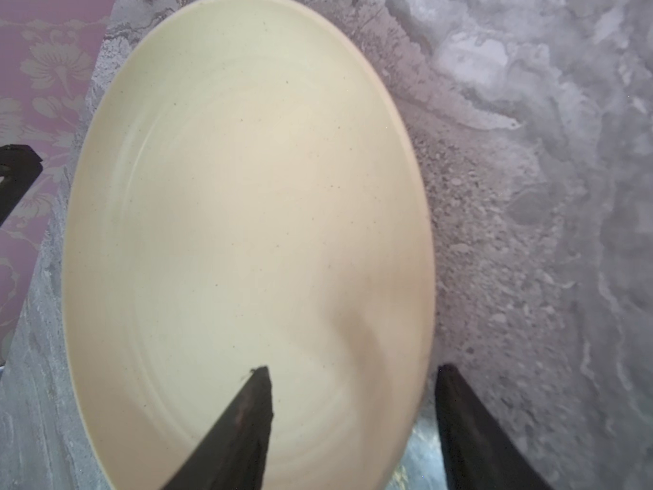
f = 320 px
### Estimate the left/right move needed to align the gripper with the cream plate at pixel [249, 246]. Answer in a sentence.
I'd say 1.8 inches left.

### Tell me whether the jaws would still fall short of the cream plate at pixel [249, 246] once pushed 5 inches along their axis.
No

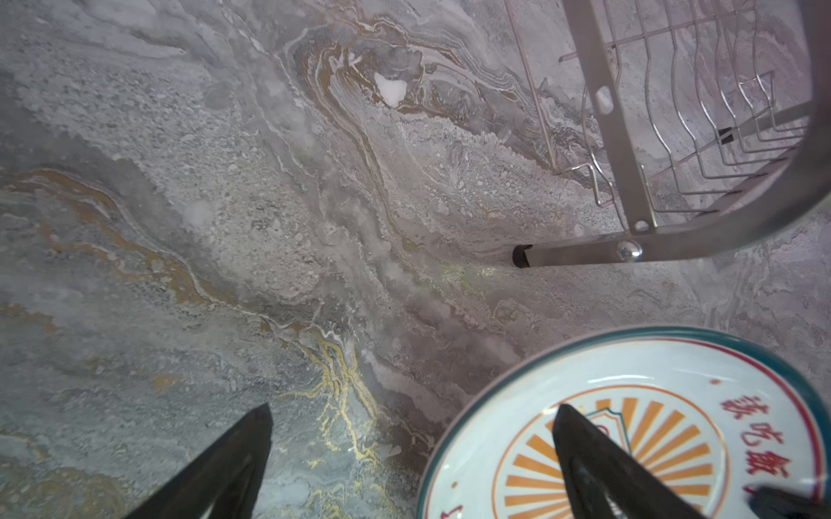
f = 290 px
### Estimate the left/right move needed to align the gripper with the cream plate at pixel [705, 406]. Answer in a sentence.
I'd say 5.5 inches right.

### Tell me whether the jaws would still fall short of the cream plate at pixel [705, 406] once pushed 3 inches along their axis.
No

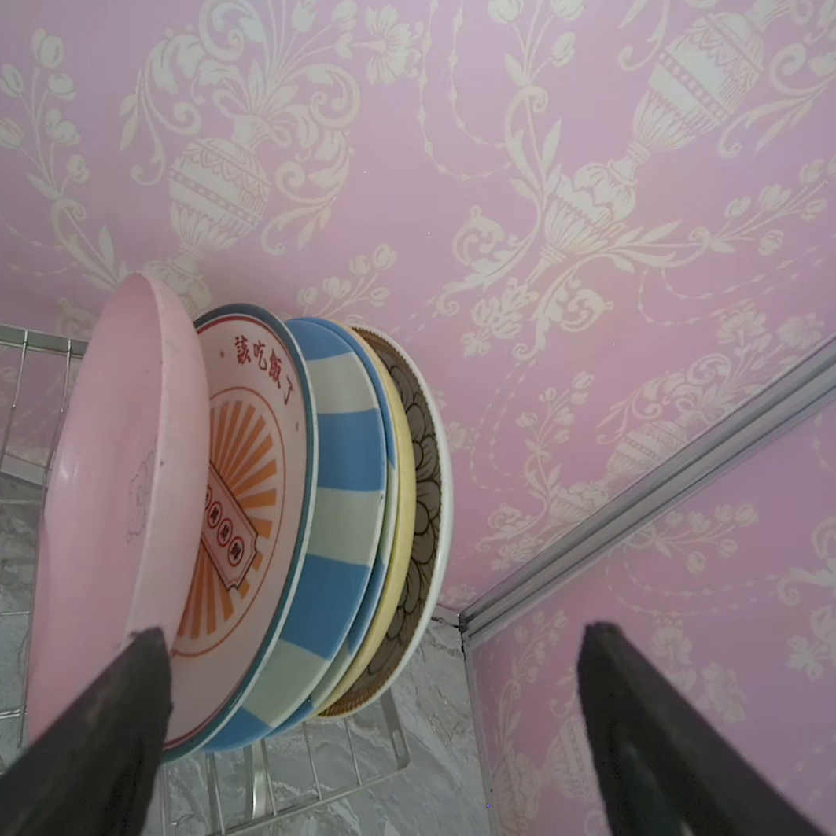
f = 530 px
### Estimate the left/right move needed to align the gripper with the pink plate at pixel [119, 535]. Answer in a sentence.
I'd say 4.8 inches left.

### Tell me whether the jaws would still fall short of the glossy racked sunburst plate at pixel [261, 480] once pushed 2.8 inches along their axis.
Yes

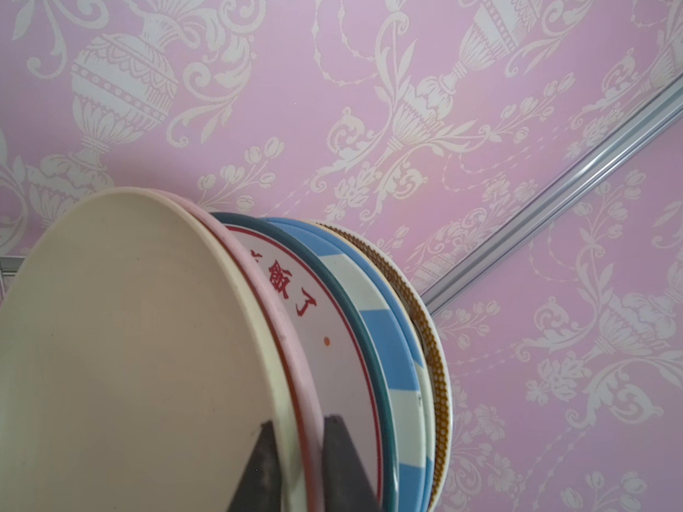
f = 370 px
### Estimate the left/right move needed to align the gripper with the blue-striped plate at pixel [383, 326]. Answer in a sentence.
I'd say 1.6 inches right.

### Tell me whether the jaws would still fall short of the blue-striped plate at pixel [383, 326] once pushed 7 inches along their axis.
No

